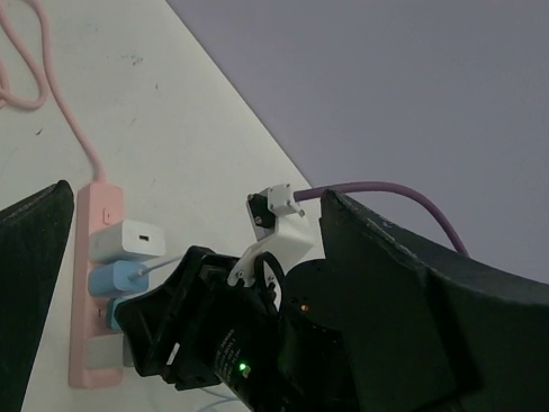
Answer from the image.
Operator: If the pink socket strip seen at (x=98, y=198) were slid sideways to the farther side edge of the photo, which edge would it reach, left or right?
1: right
2: left
Robot: 1
Operator: Ignoring the half of the frame that the pink socket strip is missing from, which half remains to look at, right or left?
1: left
2: right
Robot: 1
